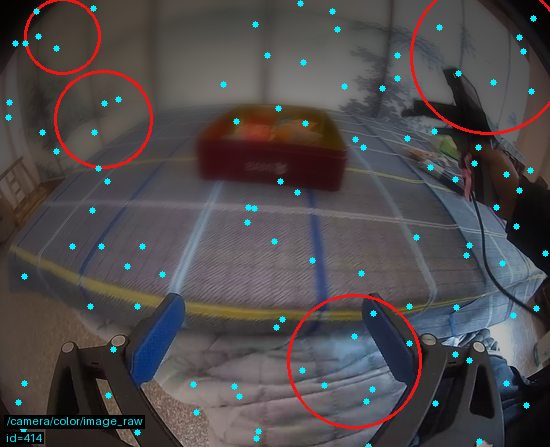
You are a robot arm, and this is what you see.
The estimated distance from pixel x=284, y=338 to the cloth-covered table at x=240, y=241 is 91 millimetres.
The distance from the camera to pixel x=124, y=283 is 134 millimetres.
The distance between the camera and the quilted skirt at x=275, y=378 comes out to 153 millimetres.
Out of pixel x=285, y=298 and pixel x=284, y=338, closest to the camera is pixel x=285, y=298.
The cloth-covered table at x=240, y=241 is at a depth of 174 millimetres.
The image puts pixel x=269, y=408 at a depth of 126 millimetres.
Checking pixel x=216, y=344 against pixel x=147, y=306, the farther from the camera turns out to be pixel x=216, y=344.
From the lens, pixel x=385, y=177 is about 282 millimetres away.
